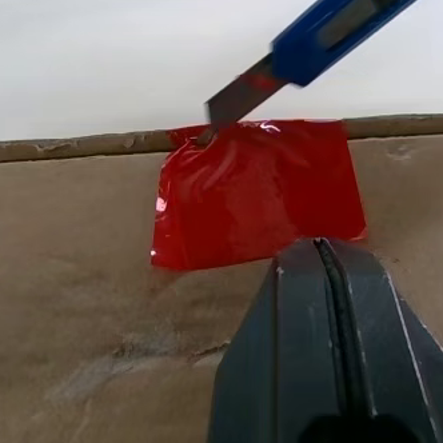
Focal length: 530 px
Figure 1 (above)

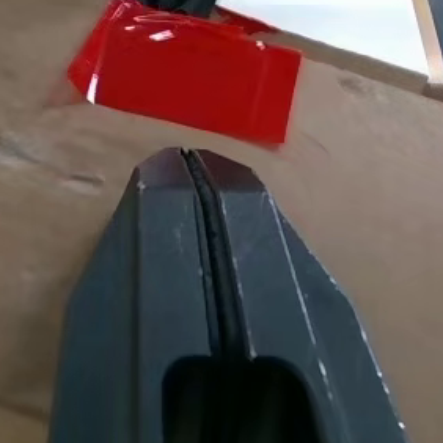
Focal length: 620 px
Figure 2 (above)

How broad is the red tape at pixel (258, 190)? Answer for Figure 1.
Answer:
Approximately 43 mm
